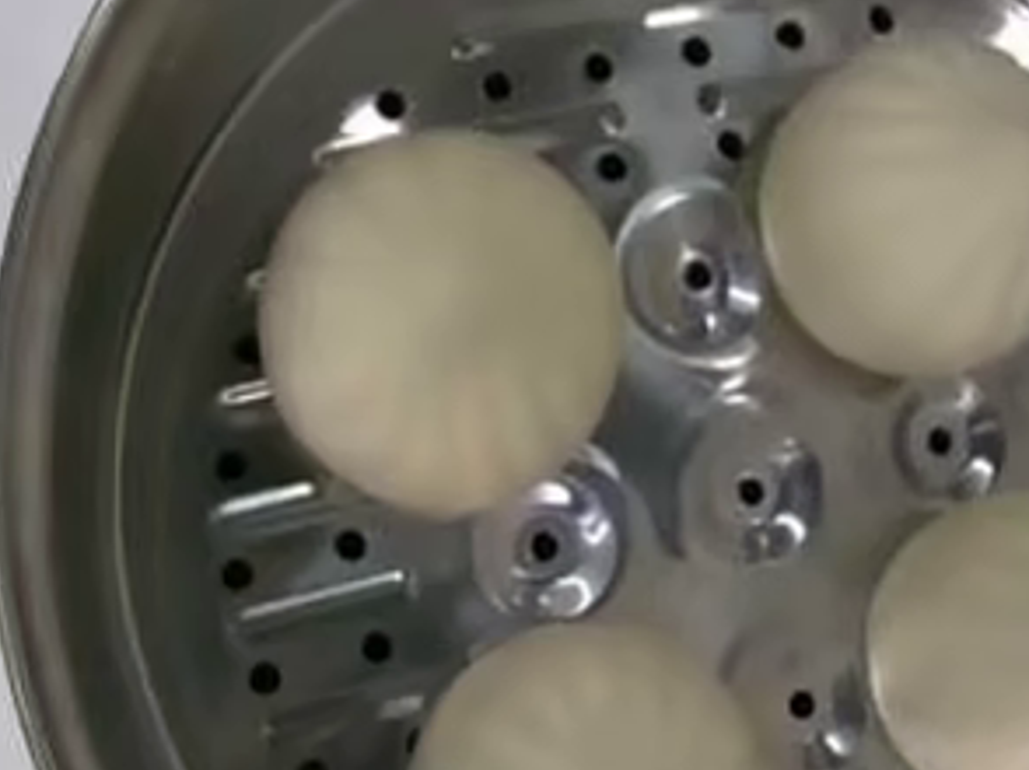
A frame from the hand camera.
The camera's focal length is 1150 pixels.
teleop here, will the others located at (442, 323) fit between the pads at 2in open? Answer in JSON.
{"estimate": false}
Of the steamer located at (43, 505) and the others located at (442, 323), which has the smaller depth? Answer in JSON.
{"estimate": "steamer"}
